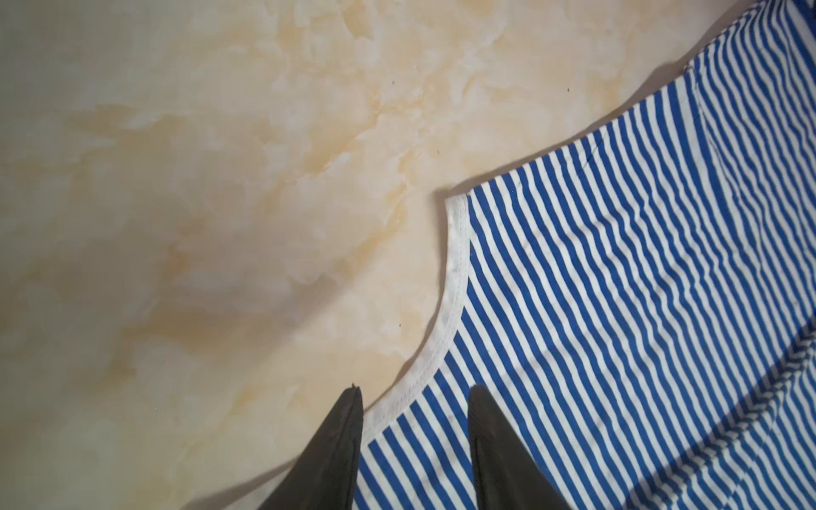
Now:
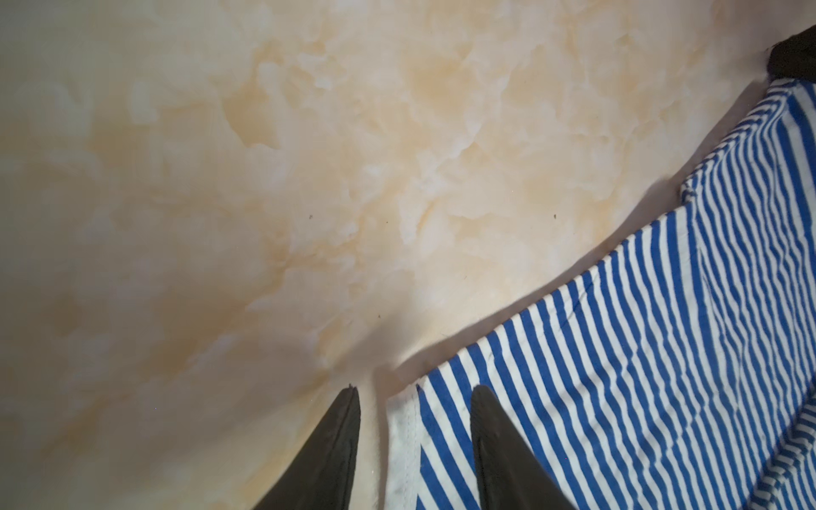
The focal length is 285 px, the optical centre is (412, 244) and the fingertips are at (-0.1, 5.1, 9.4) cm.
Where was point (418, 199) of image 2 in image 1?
[462, 74]
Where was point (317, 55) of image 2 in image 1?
out of view
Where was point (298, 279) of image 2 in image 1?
[386, 122]
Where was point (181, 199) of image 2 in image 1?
[321, 69]
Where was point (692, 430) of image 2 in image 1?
[711, 279]
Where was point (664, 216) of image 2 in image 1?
[665, 86]
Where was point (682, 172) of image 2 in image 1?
[686, 58]
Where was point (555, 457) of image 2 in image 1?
[577, 276]
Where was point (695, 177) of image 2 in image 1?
[697, 59]
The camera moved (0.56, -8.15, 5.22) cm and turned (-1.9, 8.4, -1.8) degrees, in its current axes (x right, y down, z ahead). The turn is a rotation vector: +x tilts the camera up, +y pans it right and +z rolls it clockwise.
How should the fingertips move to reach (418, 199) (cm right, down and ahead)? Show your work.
Match in image 1: (462, 74)
Lens distortion: small, but non-square pixels can throw off triangulation
Estimated depth ≈ 11.4 cm
Right of the camera = (x - centre x) * depth / focal length = (418 - 412) * 11.4 / 285 = 0.2 cm
Down from the camera = (y - centre y) * depth / focal length = (199 - 244) * 11.4 / 285 = -1.8 cm
Offset = (right, down, depth) - fingertips = (0.2, -1.8, 11.4) - (-0.1, 5.1, 9.4) = (0.3, -6.9, 2.0) cm
Between the fingers? no
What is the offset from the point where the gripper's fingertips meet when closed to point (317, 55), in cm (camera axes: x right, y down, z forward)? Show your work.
Match in image 1: out of view, so can't triangulate
Estimated depth ≈ 10.1 cm
Right of the camera ≈ -3.4 cm
Down from the camera ≈ -6.3 cm
Offset = (right, down, depth) - fingertips = (-3.4, -6.3, 10.1) - (-0.1, 5.1, 9.4) = (-3.3, -11.4, 0.7) cm
Between the fingers? no
